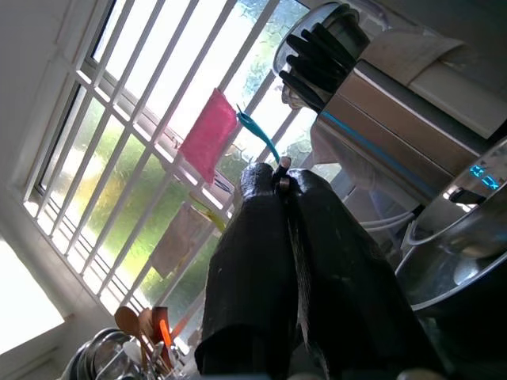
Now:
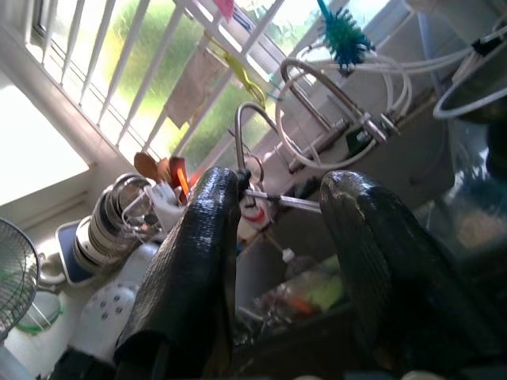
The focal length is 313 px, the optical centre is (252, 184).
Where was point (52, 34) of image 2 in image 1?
[51, 193]
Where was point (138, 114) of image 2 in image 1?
[124, 263]
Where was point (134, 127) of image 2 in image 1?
[118, 277]
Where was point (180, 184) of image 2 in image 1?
[162, 337]
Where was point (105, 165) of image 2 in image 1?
[83, 317]
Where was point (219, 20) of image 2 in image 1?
[203, 184]
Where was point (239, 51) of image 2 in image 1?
[220, 208]
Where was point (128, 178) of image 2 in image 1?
[107, 333]
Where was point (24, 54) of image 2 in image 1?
[20, 210]
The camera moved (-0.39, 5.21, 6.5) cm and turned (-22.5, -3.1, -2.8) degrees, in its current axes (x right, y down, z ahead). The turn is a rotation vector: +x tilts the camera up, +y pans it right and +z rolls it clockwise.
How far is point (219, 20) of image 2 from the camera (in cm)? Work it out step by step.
Match in image 1: (203, 184)
Lens distortion: small
Without the rotation = (203, 184) rotated by (22.5, 3.1, 2.8) degrees = (220, 53)
Shift in y = 53 - 20 = 33 px
Pixels from centre = 53 - 184 = -131 px
Depth = (focal length · move down - pixels from centre · move ahead) / shift = (313 · 5.21 - (-131) · 6.5) / 33 = (1630.73 - (-851.5)) / 33 = 2482.23 / 33 = 75.2 cm
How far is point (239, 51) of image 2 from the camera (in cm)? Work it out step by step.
Match in image 1: (220, 208)
Lens distortion: small
Without the rotation = (220, 208) rotated by (22.5, 3.1, 2.8) degrees = (238, 81)
Shift in y = 81 - 51 = 30 px
Pixels from centre = 81 - 184 = -103 px
Depth = (focal length · move down - pixels from centre · move ahead) / shift = (313 · 5.21 - (-103) · 6.5) / 30 = (1630.73 - (-669.5)) / 30 = 2300.23 / 30 = 76.7 cm
